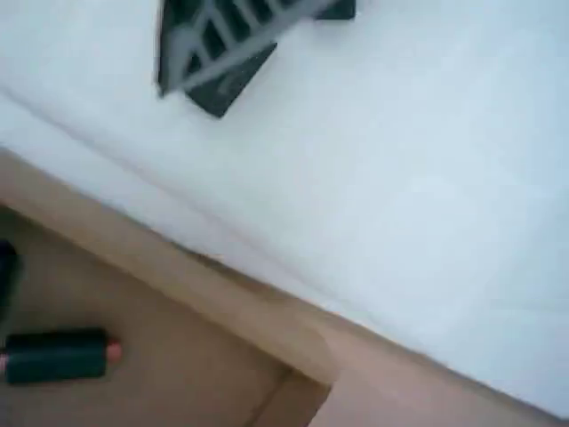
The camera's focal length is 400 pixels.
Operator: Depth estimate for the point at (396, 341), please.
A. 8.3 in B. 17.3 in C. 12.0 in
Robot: C
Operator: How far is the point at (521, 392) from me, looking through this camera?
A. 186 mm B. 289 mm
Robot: B
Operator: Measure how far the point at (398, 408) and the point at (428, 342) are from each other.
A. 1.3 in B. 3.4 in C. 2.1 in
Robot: C
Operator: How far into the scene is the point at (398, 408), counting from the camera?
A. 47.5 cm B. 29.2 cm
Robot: B
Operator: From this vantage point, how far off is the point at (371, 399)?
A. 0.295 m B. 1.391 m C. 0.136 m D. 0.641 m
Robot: A
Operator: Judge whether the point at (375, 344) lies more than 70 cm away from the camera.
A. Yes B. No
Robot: B
